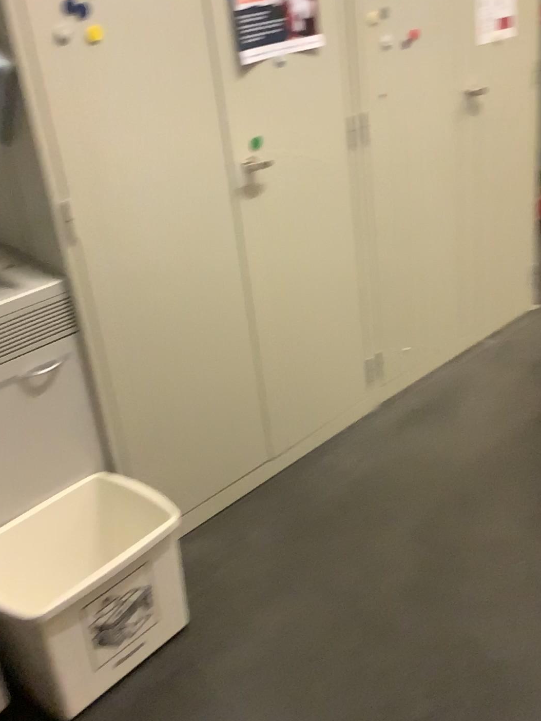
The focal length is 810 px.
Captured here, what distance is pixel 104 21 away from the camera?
173 cm

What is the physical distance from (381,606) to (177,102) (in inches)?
50.8

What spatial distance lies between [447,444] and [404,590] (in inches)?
25.7

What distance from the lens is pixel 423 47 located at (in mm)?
2501

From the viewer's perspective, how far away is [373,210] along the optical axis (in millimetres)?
2540

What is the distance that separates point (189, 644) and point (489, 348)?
1683mm

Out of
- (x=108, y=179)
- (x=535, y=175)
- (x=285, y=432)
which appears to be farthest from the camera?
(x=535, y=175)

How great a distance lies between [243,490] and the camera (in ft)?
7.91

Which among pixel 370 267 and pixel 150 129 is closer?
pixel 150 129

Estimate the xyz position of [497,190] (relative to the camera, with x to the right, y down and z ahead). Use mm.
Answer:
(851, -637, 3002)

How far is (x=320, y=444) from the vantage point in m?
2.60

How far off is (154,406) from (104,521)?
1.01ft

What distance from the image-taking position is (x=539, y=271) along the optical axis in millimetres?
3632

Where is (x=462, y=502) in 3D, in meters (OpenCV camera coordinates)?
(0.53, 0.39, 2.27)

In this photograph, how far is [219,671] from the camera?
185 centimetres

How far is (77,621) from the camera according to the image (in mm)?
1722

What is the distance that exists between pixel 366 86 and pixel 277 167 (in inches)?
16.7

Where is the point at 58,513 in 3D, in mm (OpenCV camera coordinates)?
(-508, 366, 1994)

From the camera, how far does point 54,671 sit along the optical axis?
5.65 ft

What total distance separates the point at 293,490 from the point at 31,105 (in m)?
1.30

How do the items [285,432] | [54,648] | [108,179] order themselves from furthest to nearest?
[285,432] > [108,179] > [54,648]

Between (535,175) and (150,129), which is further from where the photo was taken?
(535,175)
